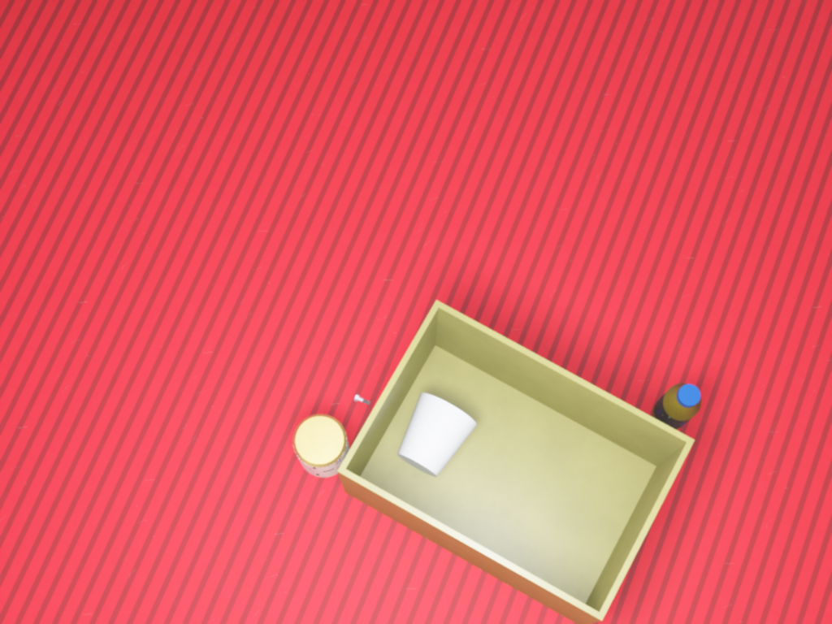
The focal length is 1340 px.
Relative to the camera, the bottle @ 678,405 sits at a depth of 6 feet.
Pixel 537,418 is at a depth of 6 feet.
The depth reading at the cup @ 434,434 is 6 feet.
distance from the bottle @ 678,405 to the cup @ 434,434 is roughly 1 foot
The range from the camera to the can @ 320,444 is 6 feet.
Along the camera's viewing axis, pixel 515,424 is 6 feet out.
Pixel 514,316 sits 7 feet from the camera.
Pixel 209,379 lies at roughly 6 feet from the camera.
